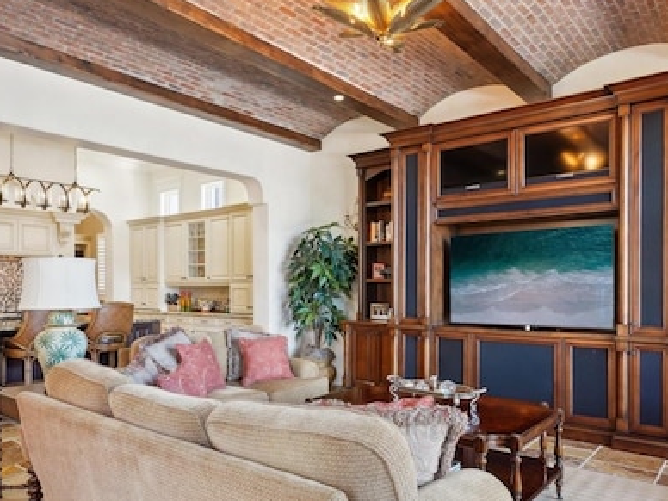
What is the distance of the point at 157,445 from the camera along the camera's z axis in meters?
1.75

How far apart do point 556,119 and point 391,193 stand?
1765 millimetres

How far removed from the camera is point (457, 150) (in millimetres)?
5377

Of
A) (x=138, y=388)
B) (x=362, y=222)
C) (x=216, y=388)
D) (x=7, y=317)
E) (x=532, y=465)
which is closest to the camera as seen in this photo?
(x=138, y=388)

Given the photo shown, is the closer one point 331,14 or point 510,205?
point 331,14

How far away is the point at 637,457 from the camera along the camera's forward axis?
159 inches

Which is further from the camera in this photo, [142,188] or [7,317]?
[142,188]

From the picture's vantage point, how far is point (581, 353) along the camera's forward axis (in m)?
4.49

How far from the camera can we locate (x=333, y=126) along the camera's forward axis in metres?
6.87

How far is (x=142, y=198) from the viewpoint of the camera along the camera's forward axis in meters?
10.3

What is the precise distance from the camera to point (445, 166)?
5.47m

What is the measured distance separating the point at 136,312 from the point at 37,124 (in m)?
5.50

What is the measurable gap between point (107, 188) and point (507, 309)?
7577mm

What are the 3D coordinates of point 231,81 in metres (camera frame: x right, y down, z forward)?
(-0.98, -1.60, 5.31)

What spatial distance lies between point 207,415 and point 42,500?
1.75m

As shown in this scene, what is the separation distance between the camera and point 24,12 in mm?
3998

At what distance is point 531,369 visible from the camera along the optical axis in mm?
4721

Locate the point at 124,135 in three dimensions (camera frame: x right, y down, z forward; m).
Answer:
(-1.97, -1.08, 5.20)

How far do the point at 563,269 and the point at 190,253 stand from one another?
5915 mm

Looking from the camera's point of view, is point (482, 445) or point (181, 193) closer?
point (482, 445)

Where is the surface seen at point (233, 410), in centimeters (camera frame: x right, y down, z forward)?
(-31, 50, 167)

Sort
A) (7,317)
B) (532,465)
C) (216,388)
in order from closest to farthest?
(532,465), (216,388), (7,317)

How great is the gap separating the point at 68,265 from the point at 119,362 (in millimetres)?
3342
